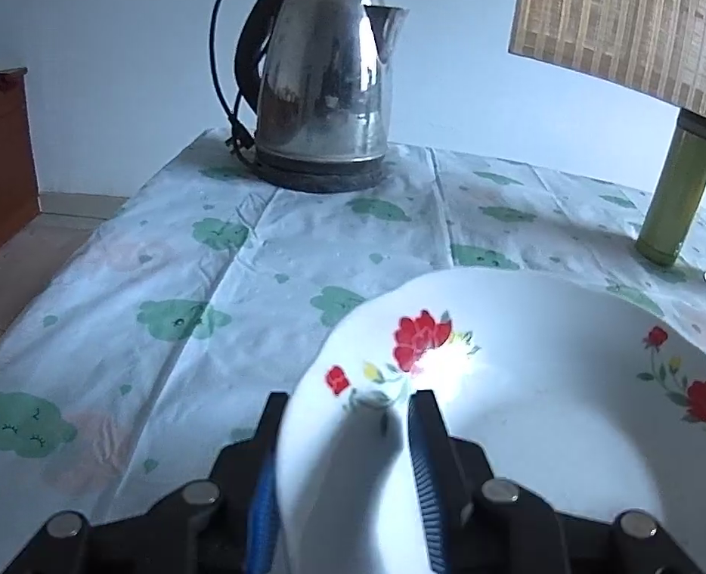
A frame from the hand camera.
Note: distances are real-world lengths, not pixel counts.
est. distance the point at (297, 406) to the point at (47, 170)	244.9 cm
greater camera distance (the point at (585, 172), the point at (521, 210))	the point at (585, 172)
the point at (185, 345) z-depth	27.8 cm
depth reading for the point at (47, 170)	191.4 cm
